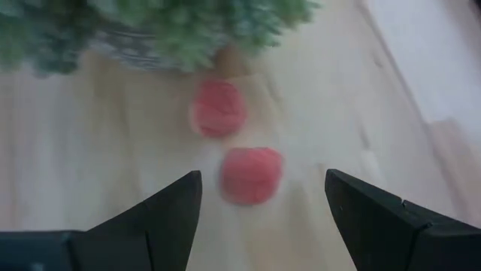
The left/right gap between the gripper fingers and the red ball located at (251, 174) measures 0.5 cm left.
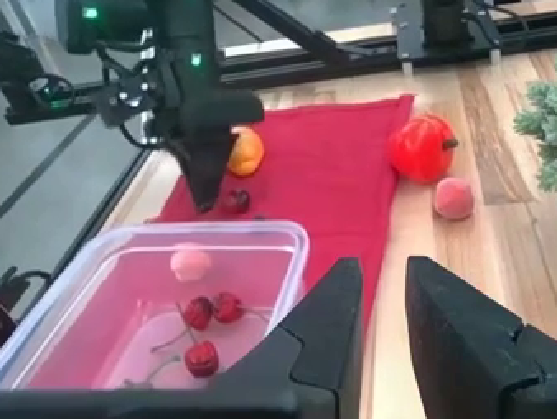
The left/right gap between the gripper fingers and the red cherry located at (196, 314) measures 10.8 cm left.
